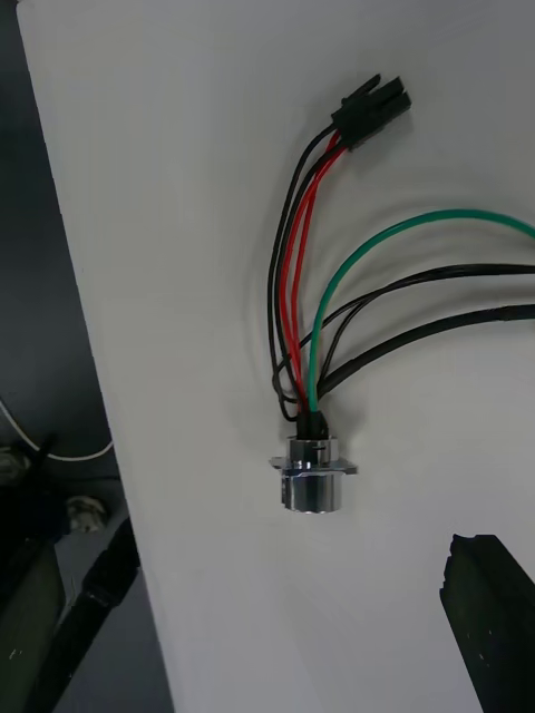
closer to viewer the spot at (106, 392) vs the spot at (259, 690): The spot at (106, 392)
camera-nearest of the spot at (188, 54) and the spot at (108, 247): The spot at (188, 54)
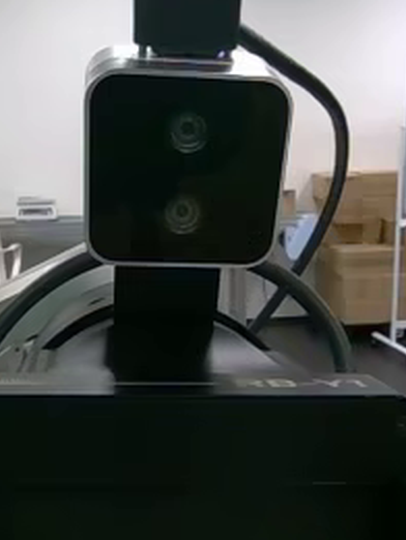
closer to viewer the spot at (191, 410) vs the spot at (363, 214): The spot at (191, 410)
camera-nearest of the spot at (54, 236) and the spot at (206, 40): The spot at (206, 40)
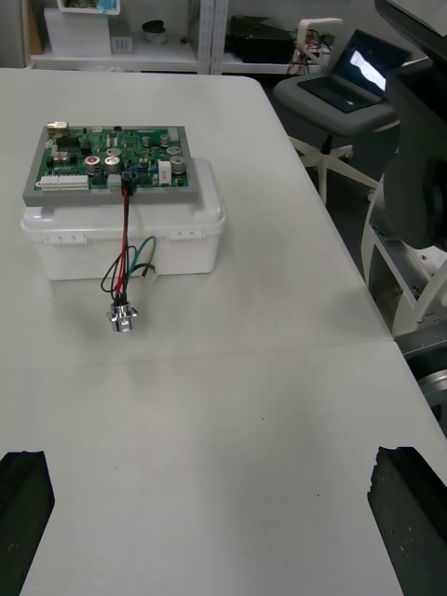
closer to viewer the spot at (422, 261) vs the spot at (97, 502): The spot at (97, 502)
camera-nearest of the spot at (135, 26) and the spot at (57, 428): The spot at (57, 428)
